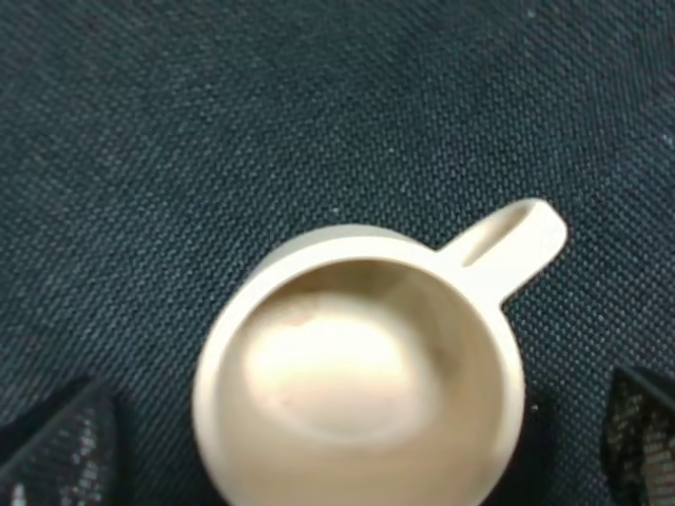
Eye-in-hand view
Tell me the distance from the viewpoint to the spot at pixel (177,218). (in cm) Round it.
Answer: 14 cm
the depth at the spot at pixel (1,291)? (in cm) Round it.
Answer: 14 cm
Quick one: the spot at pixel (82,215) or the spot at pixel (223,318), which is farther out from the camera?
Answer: the spot at pixel (82,215)
